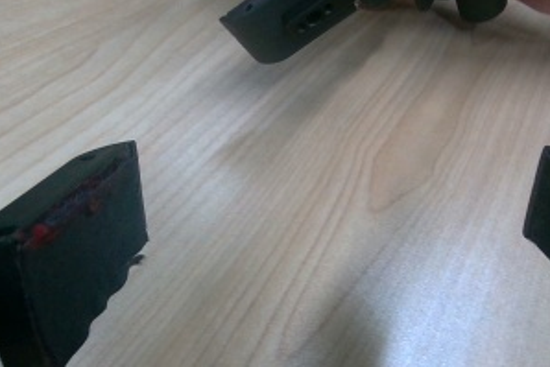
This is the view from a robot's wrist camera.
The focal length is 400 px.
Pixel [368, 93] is 0.0cm above the table.
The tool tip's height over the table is 3.3cm.
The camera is 12.7cm above the table.
